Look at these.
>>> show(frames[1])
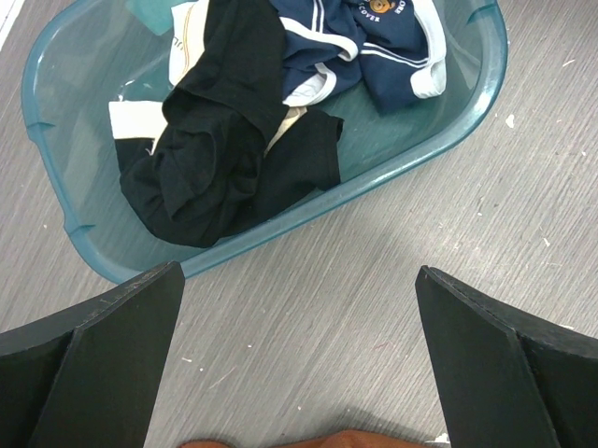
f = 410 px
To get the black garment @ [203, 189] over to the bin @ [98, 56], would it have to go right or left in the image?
left

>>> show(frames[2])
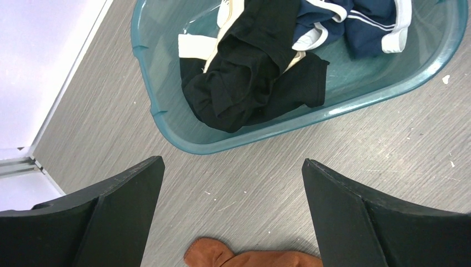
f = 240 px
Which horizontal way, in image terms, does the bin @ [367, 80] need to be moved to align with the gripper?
left

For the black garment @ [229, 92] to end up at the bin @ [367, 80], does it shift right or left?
right

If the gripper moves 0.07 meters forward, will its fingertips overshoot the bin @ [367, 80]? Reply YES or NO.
NO

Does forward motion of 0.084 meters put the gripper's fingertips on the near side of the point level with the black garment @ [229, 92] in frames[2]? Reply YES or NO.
YES

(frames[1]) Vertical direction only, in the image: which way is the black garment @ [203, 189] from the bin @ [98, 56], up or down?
down

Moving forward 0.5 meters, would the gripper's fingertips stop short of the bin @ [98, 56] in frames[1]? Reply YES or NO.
NO

